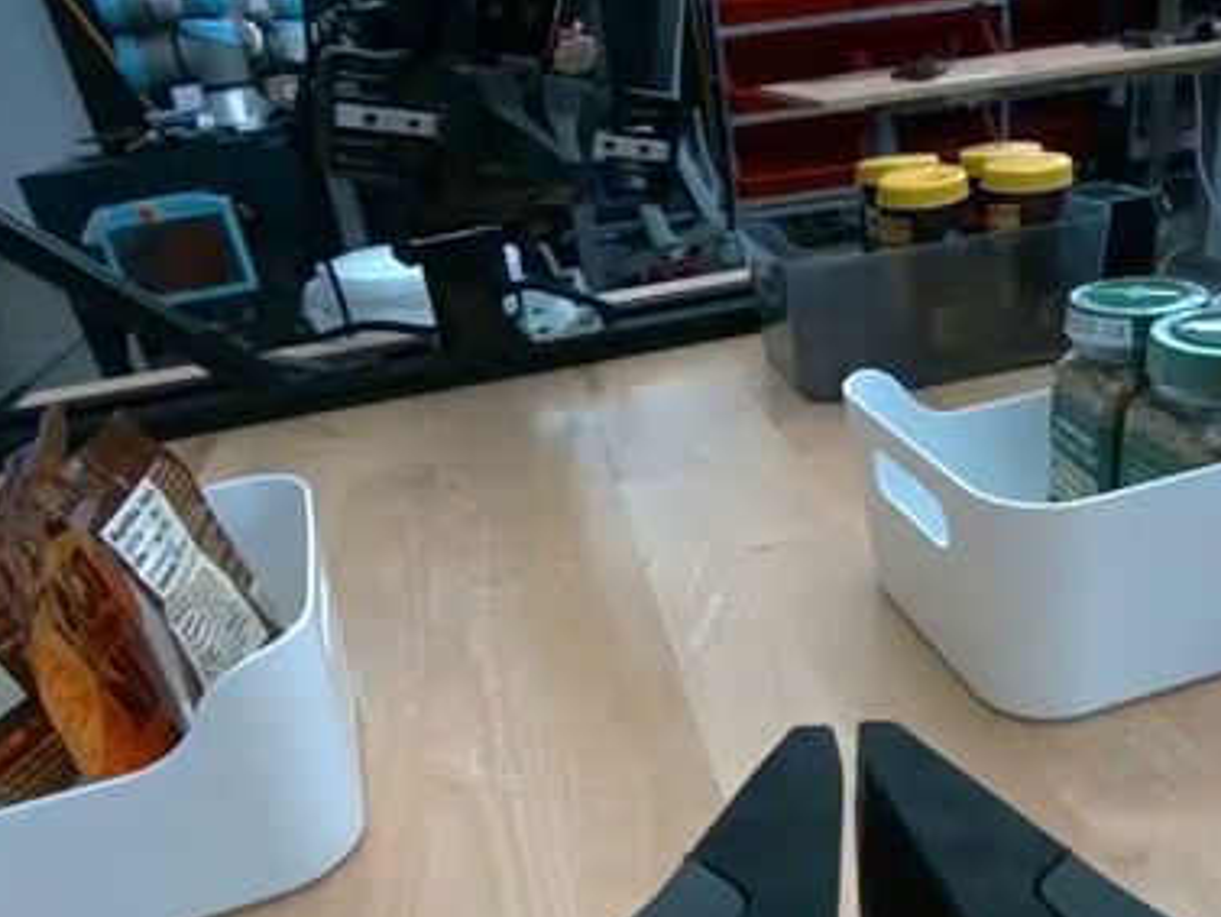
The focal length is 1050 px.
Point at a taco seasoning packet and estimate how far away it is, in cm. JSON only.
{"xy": [105, 691], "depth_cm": 29.8}
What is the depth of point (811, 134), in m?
4.27
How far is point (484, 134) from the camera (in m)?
0.50
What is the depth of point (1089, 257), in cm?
59.0
